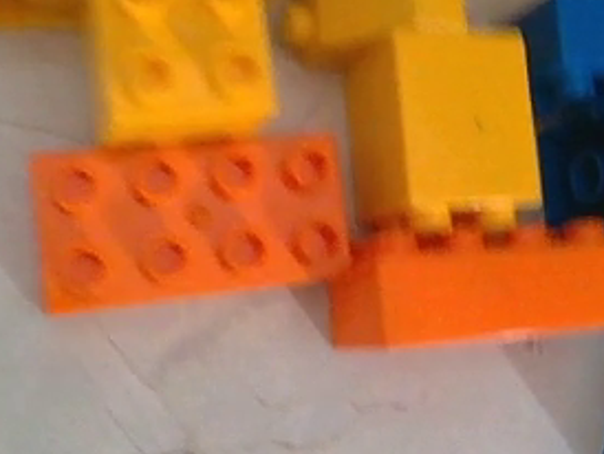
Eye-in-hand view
Question: Suppose the orange brick near (221, 217) leans over sideways onto the yellow brick near (437, 102). Which side of the orange brick near (221, 217) should be propped, right or left, camera's view?
A) right B) left
Answer: A

Question: If a laser pointer held at the yellow brick near (437, 102) put its dot on the orange brick near (221, 217), in which direction across the image was it shining, left or right?
A) left B) right
Answer: A

Question: Treating the image as a 2D array with row 0 at the bottom, is the orange brick near (221, 217) in a higher-numbered row than the yellow brick near (437, 102)?
A) no B) yes
Answer: A

